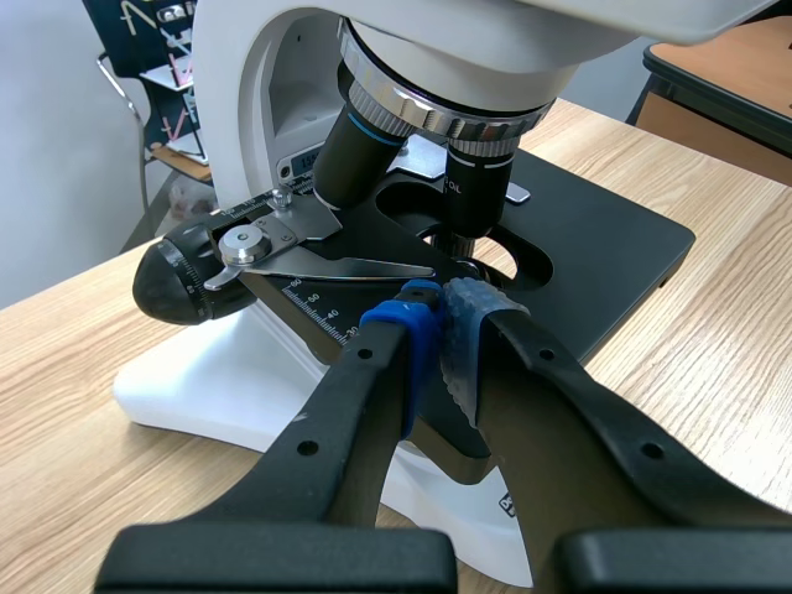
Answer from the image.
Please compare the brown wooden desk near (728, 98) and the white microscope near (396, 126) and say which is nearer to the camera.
The white microscope

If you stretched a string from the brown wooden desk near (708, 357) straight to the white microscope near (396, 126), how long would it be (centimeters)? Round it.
About 36 cm

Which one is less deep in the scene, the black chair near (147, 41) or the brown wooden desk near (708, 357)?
The brown wooden desk

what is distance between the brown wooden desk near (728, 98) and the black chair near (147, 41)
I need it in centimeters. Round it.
About 114 cm

